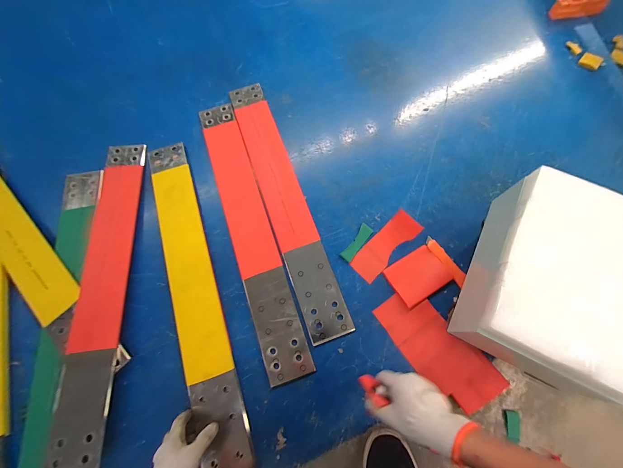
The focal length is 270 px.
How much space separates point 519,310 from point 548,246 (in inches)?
4.74

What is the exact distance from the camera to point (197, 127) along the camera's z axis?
743 millimetres

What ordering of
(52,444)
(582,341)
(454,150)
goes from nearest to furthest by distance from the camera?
(582,341) < (52,444) < (454,150)

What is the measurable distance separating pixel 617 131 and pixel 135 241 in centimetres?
128.2

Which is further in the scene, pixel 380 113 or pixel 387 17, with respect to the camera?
pixel 387 17

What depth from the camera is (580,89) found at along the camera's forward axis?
77.5 centimetres

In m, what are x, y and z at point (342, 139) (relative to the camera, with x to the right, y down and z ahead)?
(0.085, -0.259, 0.730)

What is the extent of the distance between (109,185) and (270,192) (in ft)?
1.267

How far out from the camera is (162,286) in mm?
609

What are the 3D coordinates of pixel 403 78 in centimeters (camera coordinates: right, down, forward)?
(27.4, -46.2, 79.2)

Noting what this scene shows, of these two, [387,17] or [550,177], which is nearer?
[550,177]

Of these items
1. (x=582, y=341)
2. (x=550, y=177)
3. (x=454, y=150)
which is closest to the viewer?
(x=582, y=341)

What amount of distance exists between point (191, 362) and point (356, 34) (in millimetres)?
1037

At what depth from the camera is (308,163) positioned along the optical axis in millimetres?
700

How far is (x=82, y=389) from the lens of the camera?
21.05 inches

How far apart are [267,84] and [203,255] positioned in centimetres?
54.0

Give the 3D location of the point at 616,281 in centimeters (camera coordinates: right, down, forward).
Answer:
(44.5, 6.9, 38.8)

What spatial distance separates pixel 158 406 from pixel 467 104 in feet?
3.534

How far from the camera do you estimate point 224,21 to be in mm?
893

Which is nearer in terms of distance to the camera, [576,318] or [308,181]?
[576,318]

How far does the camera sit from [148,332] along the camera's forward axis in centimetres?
57.1

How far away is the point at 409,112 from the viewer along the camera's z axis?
29.60 inches

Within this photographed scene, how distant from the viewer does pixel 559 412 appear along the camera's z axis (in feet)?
1.714
